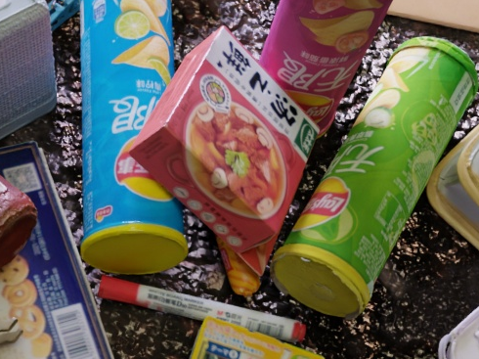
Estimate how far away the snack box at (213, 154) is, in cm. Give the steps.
Opposite edges: (167, 86), (291, 200)
Actual span ≈ 11.4 cm
Span in the image = √((291 - 167)² + (200 - 86)²) = 168 px
Focal length ≈ 900 px
Depth = focal length × actual span / span in the image = 900 × 11.4 / 168 = 61.1 cm
